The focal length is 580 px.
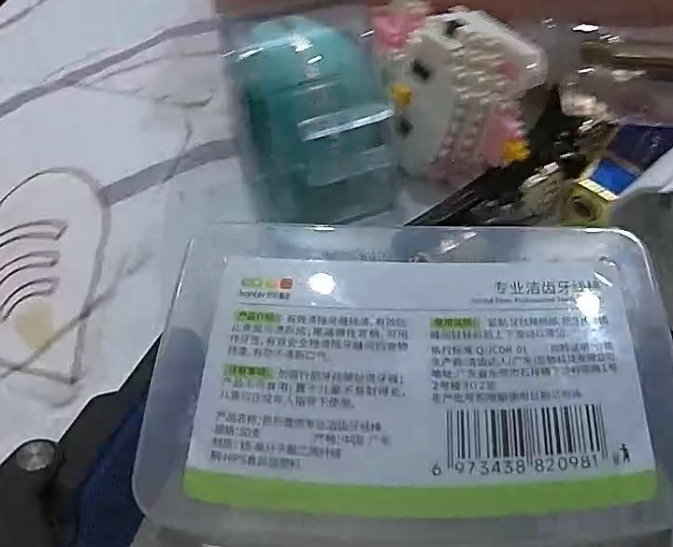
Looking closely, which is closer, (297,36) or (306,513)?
(306,513)

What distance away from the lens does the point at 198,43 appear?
0.613 feet

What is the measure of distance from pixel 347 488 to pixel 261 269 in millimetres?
41

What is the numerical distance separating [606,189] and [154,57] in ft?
0.50

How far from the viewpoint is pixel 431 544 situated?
0.245 ft

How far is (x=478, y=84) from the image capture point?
125mm

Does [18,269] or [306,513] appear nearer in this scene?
[306,513]

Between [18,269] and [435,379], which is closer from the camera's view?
[435,379]

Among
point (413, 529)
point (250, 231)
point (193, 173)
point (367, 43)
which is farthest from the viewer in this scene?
point (193, 173)

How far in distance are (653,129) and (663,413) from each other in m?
0.09

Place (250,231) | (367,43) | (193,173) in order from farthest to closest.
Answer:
(193,173)
(367,43)
(250,231)

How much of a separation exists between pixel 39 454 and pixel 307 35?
10.1 cm

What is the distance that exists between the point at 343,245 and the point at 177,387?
0.04m

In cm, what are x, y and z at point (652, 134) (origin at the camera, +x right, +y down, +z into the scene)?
(8.5, -3.6, 13.5)

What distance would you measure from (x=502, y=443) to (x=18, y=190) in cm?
14.9

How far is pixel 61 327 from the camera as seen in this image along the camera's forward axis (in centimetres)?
13.1

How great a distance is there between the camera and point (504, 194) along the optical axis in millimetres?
134

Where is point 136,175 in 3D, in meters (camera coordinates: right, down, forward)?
(-0.057, -0.026, 0.155)

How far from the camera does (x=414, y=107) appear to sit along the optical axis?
0.442ft

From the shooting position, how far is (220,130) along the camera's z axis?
16.3 centimetres

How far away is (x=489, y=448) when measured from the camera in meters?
0.08

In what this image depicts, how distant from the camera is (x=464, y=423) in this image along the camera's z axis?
83 millimetres

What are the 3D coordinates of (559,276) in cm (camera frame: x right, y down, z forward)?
(3.9, 0.1, 9.6)
